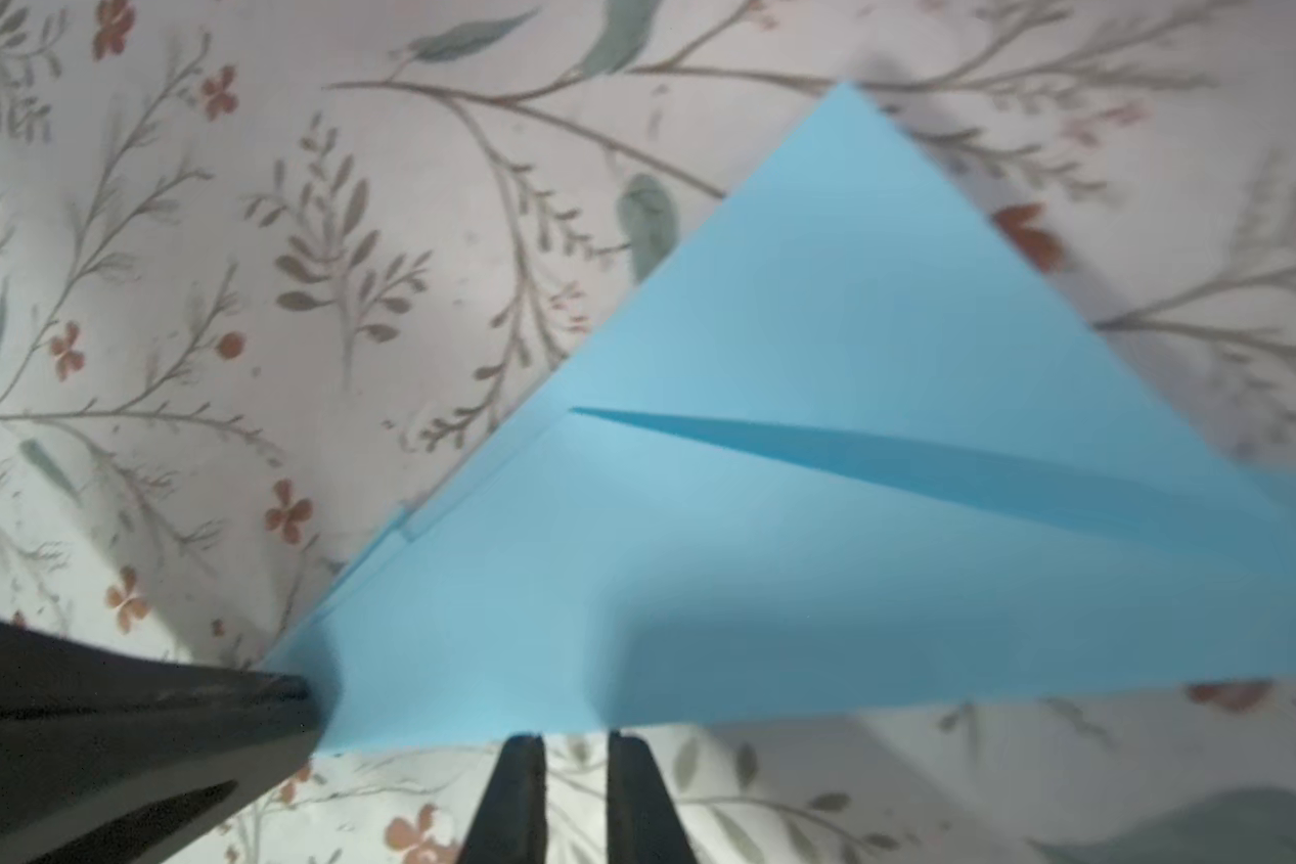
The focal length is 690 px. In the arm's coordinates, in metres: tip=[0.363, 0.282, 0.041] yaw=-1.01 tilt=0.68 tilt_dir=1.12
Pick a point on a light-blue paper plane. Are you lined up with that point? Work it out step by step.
Light-blue paper plane: pixel (876, 553)
Spot straight below the gripper: (623, 719)
Offset right in the image ≈ 0.041 m
Offset up in the image ≈ 0.027 m
Image right, in the arm's axes = (cos(yaw), sin(yaw)) = (cos(-1.01), sin(-1.01)) = (0.532, -0.847)
Image up, in the arm's axes = (-sin(yaw), cos(yaw)) = (0.847, 0.532)
Move = offset right × image right + offset up × image up = 0.041 × (0.532, -0.847) + 0.027 × (0.847, 0.532) = (0.045, -0.020) m
New position = tip + move = (0.363, 0.282) + (0.045, -0.020) = (0.408, 0.262) m
Distance to move = √(0.045² + (-0.020)²) = 0.049 m
Lined up (within 0.02 m)? 0.049 ≥ 0.02, so no
